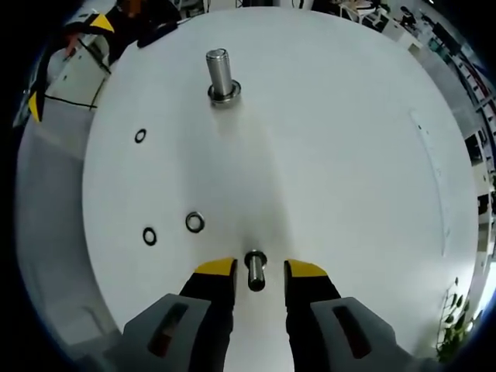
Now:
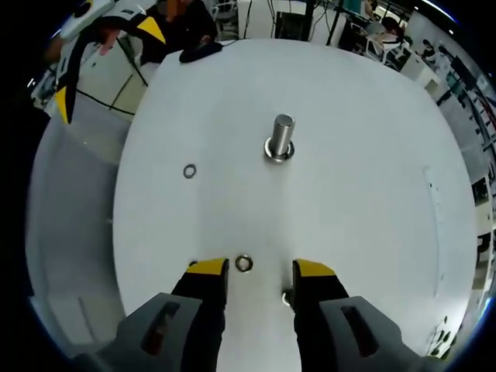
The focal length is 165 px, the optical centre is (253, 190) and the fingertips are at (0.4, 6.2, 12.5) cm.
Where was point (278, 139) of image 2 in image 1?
[217, 76]
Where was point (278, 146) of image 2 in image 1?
[220, 84]
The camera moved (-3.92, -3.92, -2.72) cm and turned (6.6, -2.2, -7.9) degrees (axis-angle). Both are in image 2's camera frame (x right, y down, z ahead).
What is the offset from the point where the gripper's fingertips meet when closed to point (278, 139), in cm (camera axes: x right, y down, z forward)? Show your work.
Same point in image 1: (217, 76)
Lens distortion: too large to triangulate
Depth by eye ≈ 15.6 cm
Right of the camera ≈ 2.5 cm
Down from the camera ≈ -5.0 cm
From the fingertips = (right, down, depth) − fingertips = (2.5, -5.0, 15.6) − (0.4, 6.2, 12.5) = (2.1, -11.2, 3.1) cm
Between the fingers? no
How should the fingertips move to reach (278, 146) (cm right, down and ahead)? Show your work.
Same point in image 1: (220, 84)
Lens distortion: too large to triangulate
Depth by eye ≈ 16.7 cm
Right of the camera ≈ 2.6 cm
Down from the camera ≈ -4.6 cm
From the fingertips = (right, down, depth) − fingertips = (2.6, -4.6, 16.7) − (0.4, 6.2, 12.5) = (2.2, -10.8, 4.2) cm
Between the fingers? no
